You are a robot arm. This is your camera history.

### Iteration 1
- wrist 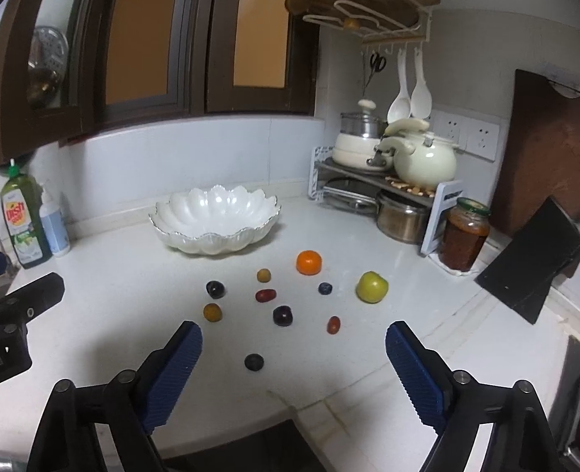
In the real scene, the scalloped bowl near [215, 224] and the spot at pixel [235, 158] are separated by 0.204 m, point to point.
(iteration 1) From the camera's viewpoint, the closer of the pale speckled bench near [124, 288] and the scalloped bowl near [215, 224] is the pale speckled bench.

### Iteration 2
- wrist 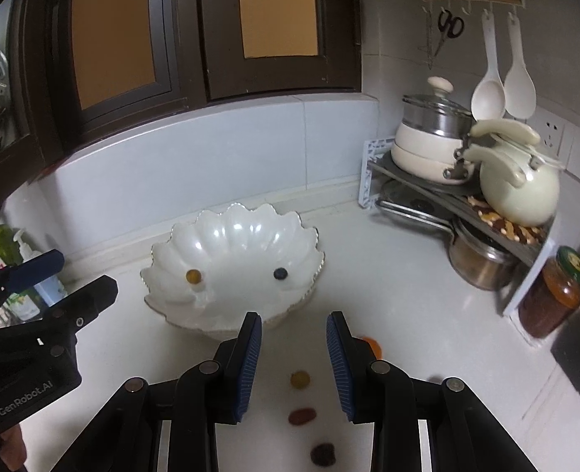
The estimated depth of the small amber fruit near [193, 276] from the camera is 0.394 m.
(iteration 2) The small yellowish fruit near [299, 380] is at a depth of 0.261 m.

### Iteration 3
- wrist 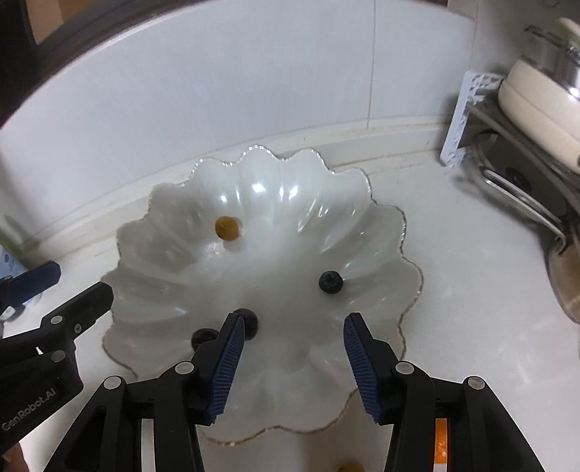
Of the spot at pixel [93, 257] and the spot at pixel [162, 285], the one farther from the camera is the spot at pixel [93, 257].
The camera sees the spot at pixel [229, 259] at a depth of 0.269 m.
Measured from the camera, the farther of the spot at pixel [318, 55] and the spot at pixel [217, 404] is the spot at pixel [318, 55].

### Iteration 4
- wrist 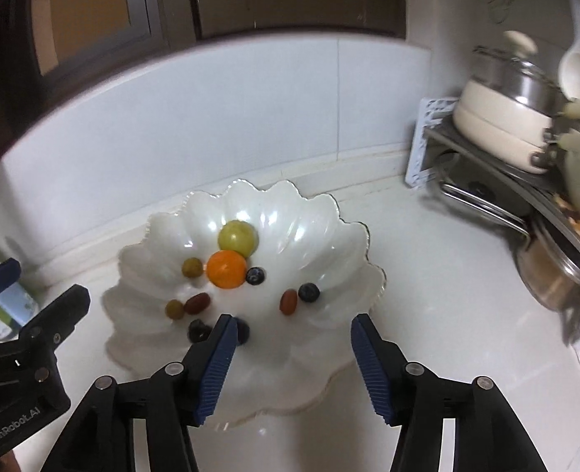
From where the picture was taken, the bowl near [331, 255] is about 0.275 m away.
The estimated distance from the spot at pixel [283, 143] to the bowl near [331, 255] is 0.178 m.
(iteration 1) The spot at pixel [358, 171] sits 0.609 m from the camera.
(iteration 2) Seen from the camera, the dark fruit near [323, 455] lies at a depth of 0.194 m.
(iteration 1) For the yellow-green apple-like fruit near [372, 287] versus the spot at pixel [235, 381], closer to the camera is the spot at pixel [235, 381].
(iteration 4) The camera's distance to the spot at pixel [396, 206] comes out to 0.382 m.
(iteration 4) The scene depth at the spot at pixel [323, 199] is 0.292 m.
